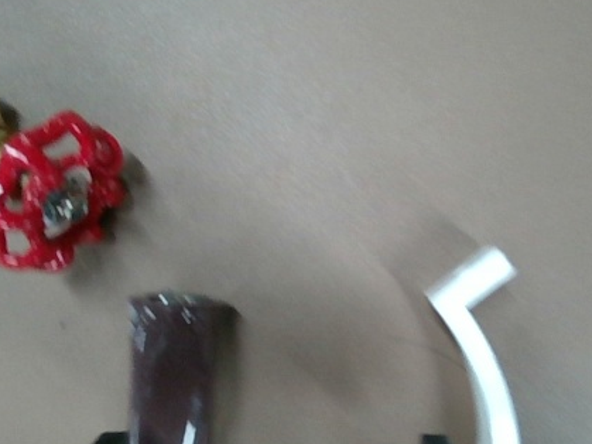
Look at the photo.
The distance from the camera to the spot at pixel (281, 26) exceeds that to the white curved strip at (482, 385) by 31 millimeters.
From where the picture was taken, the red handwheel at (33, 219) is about 154 millimeters away.
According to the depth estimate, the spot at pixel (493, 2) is 185 millimeters from the camera.
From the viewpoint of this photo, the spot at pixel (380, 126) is 186 millimeters away.
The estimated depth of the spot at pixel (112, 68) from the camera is 196 millimeters.
